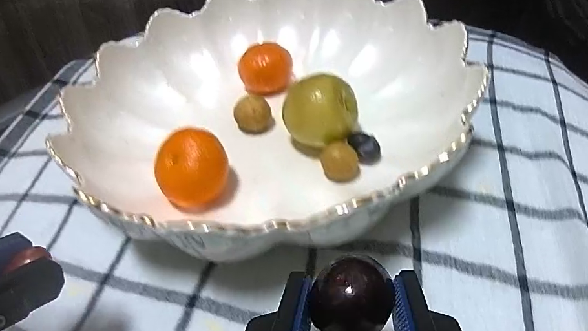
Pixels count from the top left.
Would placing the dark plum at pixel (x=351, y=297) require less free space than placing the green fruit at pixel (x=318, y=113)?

Yes

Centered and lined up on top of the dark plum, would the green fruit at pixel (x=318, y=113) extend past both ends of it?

Yes

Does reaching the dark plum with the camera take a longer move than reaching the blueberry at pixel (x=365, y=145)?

No

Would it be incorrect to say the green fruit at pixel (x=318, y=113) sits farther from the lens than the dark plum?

No

